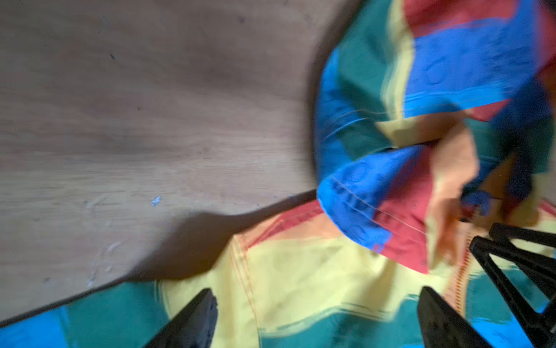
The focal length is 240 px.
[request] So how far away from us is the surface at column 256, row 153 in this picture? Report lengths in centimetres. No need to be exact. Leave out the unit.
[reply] 17
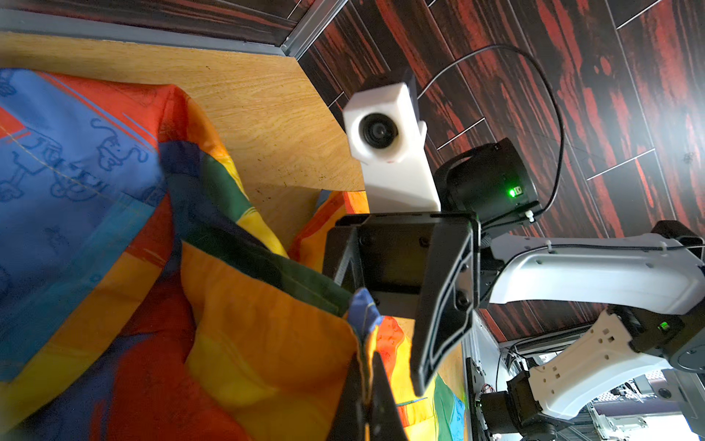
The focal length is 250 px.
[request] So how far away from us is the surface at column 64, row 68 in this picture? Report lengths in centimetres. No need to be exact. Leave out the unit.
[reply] 19
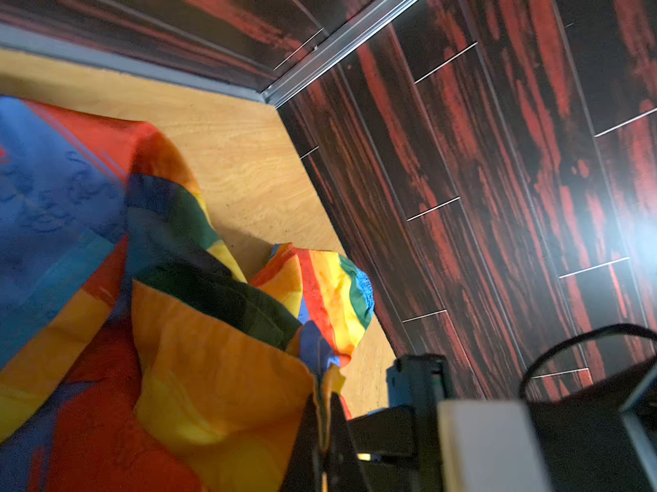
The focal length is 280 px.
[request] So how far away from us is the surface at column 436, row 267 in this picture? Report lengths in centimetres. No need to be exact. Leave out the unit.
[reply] 67
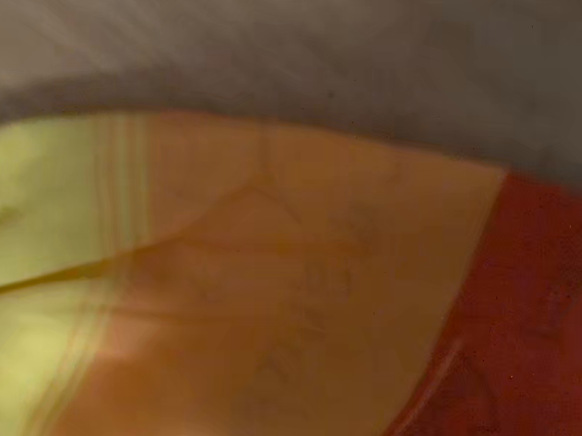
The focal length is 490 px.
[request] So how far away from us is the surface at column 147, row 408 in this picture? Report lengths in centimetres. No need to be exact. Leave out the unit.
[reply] 9
